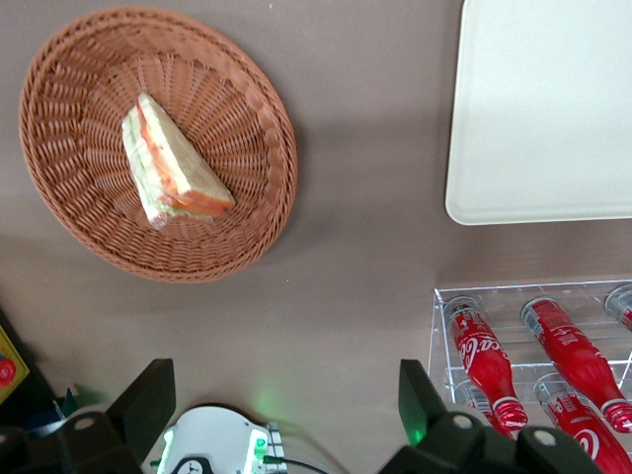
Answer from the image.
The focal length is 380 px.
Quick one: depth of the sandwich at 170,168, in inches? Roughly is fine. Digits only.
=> 14
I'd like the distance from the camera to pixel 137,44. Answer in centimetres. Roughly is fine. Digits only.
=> 38
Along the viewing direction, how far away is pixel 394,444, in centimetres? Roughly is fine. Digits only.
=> 70
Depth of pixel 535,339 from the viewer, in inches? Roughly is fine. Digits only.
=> 22
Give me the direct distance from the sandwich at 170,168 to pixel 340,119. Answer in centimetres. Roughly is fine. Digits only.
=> 19
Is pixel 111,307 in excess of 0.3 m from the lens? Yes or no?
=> yes
